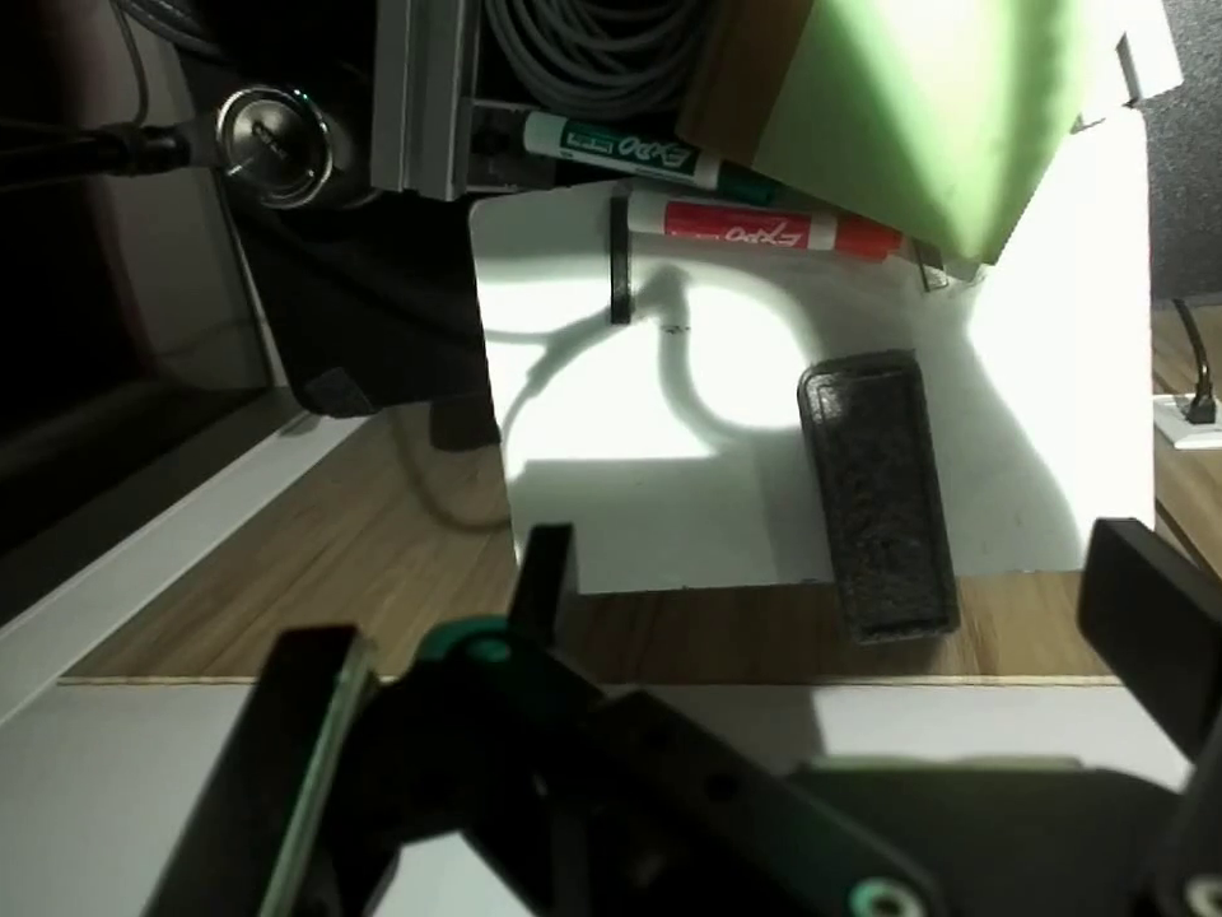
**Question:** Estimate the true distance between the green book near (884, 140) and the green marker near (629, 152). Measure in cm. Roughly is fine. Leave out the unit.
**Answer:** 11

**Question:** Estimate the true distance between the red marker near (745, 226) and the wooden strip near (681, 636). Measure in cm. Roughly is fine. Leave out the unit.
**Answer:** 40

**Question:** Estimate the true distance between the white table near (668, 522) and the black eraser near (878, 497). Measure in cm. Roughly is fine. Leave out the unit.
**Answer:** 10

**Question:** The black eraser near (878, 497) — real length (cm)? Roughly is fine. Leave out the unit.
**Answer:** 14

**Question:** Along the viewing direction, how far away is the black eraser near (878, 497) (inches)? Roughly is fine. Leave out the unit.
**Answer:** 17

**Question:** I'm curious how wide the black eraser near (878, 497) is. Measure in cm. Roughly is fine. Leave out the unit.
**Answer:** 5

